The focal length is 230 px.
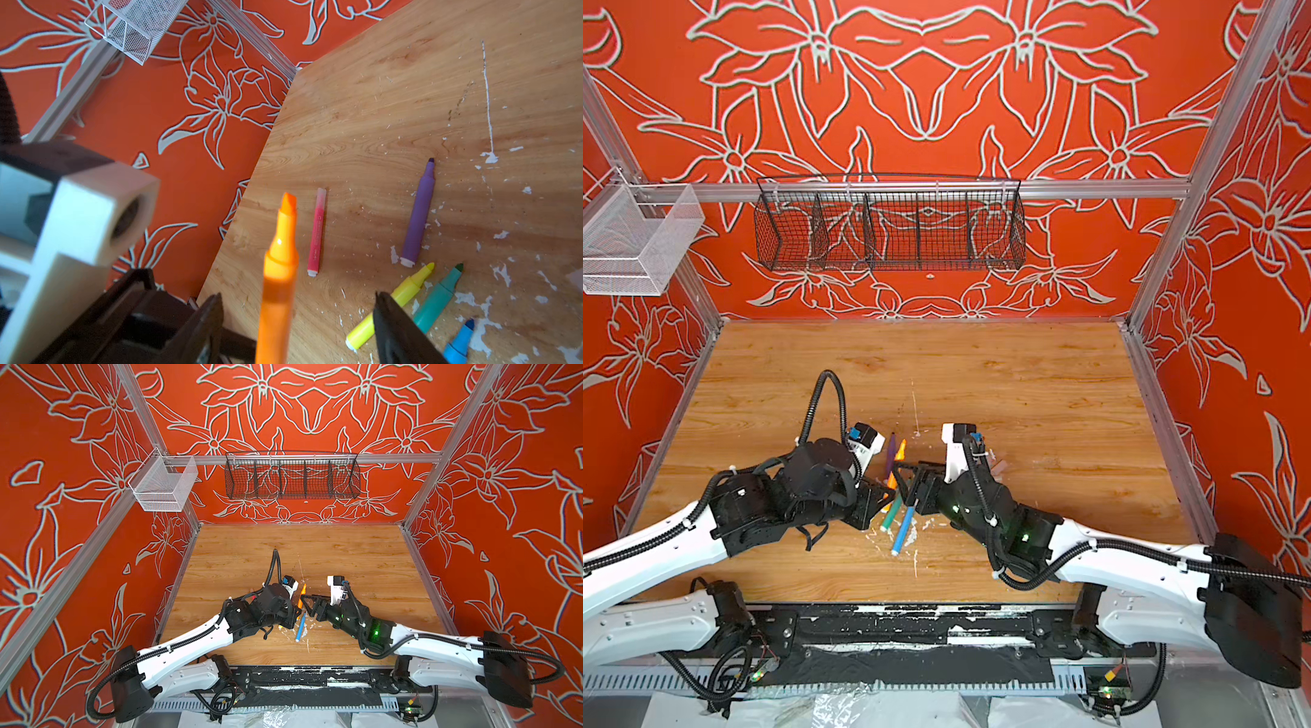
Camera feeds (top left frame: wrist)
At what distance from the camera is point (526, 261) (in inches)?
7.34

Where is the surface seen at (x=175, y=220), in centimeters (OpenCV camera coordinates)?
(-29.8, 9.0, 62.2)

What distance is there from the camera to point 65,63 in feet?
1.643

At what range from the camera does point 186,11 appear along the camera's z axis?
64.0 centimetres

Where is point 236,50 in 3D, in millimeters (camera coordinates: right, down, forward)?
(-171, -382, 725)

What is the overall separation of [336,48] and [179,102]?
1.487 feet

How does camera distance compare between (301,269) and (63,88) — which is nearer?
(301,269)

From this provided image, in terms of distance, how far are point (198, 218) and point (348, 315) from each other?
1.620 feet

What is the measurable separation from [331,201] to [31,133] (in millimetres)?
577

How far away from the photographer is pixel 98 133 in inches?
20.95

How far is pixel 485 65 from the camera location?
0.283m

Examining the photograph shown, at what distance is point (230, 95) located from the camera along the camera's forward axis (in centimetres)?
71.2

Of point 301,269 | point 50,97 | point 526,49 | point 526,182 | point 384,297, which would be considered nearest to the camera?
point 384,297

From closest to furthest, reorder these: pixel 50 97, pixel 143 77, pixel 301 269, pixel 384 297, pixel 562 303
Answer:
pixel 384 297 → pixel 562 303 → pixel 301 269 → pixel 50 97 → pixel 143 77

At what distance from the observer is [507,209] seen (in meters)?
0.210

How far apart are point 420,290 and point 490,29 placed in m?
0.331

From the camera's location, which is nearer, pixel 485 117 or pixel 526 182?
pixel 526 182

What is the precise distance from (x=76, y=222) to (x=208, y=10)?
0.771 m

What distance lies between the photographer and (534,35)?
253 mm

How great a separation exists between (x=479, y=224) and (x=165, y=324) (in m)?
0.267

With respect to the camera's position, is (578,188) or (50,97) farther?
(50,97)

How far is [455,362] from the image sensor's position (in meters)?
0.188

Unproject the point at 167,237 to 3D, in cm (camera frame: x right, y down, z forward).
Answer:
(-31.4, 12.9, 60.9)
